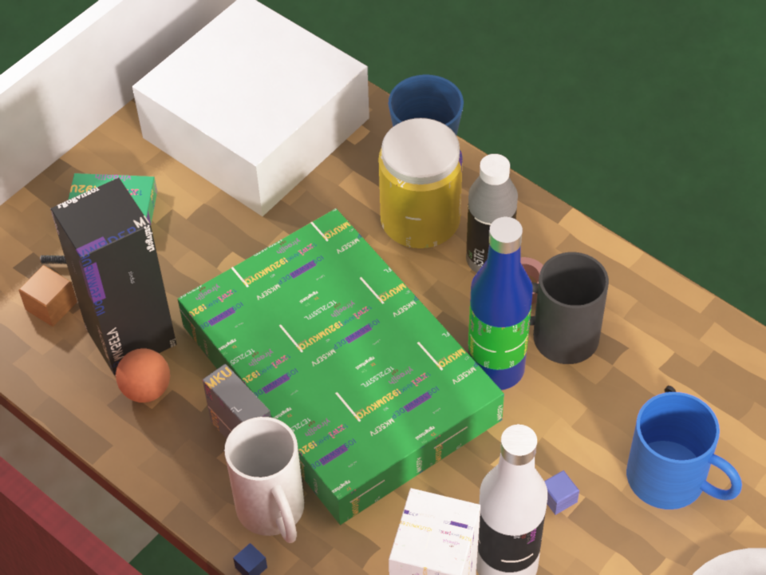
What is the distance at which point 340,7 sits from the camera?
3282 millimetres

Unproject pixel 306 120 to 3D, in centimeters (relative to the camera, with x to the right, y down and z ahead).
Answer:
(-8.3, -18.2, 176.0)

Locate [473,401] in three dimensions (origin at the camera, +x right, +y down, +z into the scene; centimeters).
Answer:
(8.9, 11.2, 158.8)

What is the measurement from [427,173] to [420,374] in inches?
8.34

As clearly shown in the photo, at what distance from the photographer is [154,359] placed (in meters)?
1.625

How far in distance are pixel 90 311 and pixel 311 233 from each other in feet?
0.825

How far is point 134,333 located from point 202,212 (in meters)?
0.211

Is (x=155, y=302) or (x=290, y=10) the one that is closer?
(x=155, y=302)

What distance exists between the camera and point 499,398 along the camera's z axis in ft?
5.234

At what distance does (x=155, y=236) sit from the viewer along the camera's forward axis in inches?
70.09

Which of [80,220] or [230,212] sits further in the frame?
[230,212]

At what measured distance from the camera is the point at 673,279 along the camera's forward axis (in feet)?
5.691

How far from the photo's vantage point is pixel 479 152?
72.58 inches

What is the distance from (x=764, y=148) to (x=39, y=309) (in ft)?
5.744

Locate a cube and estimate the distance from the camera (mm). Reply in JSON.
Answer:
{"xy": [250, 561], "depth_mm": 1524}

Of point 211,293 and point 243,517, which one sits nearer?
point 243,517

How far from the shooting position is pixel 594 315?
1.611 metres

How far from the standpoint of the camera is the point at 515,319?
155.6cm
